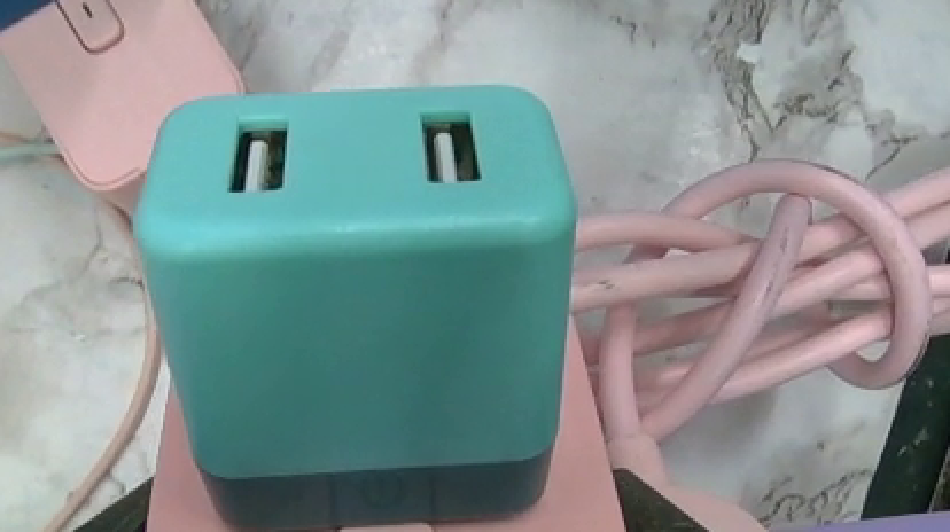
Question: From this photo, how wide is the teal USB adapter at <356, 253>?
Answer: Maybe 1.5 in.

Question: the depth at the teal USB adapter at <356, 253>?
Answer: Looks like 3.1 in.

